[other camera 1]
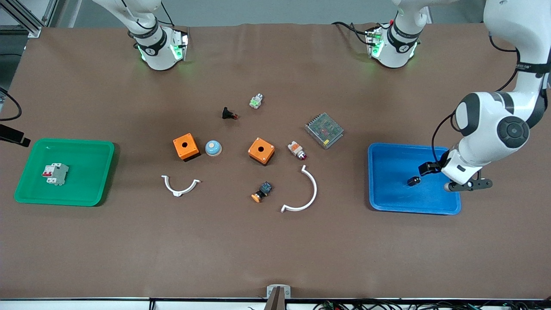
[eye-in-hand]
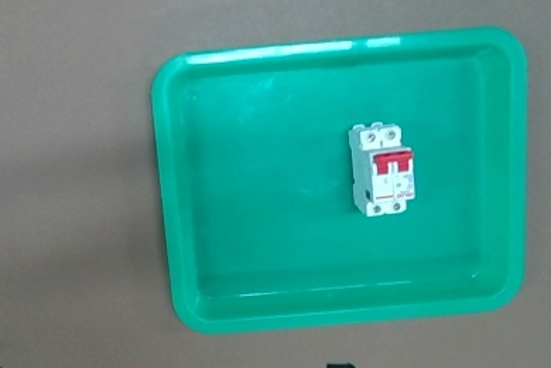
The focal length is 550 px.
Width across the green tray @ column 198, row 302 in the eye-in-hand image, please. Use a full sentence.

For the green tray @ column 198, row 302 in the eye-in-hand image, the width is 33 cm.

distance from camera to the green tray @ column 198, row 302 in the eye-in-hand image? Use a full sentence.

From the lens, the green tray @ column 198, row 302 in the eye-in-hand image is about 53 cm away.

